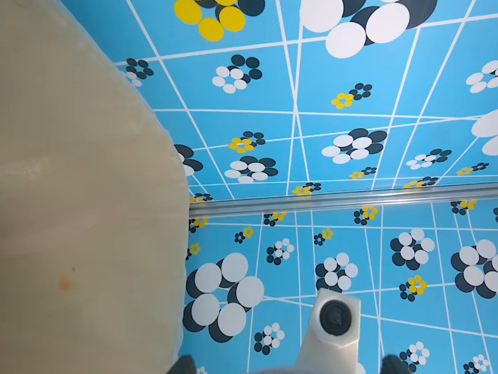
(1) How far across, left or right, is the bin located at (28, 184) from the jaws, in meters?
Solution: Left: 0.18 m
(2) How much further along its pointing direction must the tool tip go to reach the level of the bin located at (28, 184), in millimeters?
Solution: 135 mm
